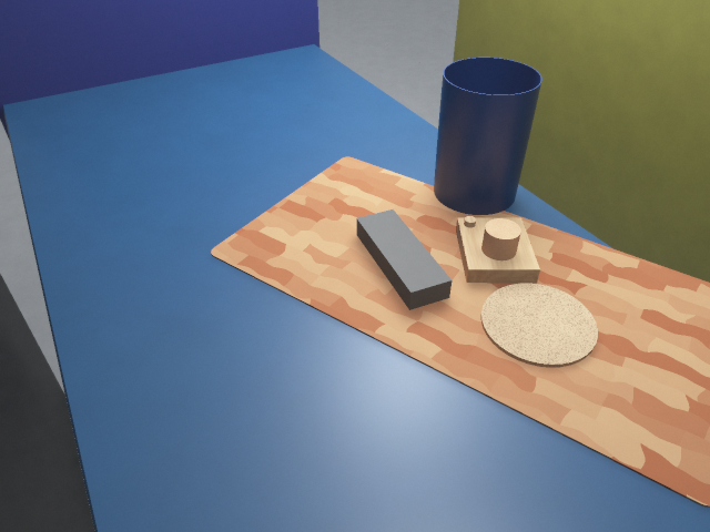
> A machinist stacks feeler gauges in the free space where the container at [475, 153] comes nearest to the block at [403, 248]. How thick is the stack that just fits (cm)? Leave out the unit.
7.5
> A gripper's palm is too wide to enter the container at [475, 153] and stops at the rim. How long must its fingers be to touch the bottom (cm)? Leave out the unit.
13.9
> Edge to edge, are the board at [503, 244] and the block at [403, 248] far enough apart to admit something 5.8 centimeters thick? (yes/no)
no
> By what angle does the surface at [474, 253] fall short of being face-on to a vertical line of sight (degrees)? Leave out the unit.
0
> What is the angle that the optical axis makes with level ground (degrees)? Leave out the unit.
40
